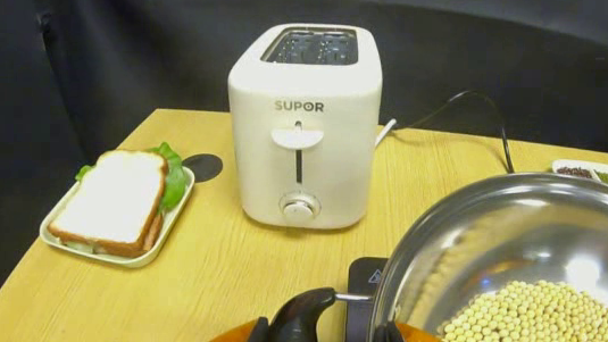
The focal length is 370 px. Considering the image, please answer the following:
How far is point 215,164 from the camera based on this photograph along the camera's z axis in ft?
1.32

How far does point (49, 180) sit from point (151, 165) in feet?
1.20

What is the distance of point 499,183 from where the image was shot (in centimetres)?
19.2

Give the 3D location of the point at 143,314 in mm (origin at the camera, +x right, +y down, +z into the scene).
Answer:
(-122, 119, 233)

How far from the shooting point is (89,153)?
0.61 metres

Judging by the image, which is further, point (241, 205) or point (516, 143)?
point (516, 143)

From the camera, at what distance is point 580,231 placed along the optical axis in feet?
0.61

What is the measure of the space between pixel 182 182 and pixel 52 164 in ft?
1.24

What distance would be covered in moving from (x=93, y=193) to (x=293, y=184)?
18.4 cm

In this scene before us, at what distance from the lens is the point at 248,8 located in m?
0.48

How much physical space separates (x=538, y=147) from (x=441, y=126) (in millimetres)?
167

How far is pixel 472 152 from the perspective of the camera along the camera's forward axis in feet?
1.48

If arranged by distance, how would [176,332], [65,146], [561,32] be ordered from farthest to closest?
[65,146]
[561,32]
[176,332]

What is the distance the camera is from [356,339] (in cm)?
19.5

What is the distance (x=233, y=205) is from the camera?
0.34 m

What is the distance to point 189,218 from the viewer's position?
32.5 cm

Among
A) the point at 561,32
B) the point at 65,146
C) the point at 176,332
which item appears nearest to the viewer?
the point at 176,332

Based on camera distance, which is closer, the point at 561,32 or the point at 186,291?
the point at 186,291

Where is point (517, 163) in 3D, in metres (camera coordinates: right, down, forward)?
(0.284, -0.013, 0.426)

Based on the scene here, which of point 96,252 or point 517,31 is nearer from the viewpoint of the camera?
point 96,252

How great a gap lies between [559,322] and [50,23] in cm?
76.2

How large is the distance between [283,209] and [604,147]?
681mm

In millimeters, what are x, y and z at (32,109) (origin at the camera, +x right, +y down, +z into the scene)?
(-454, -115, 471)
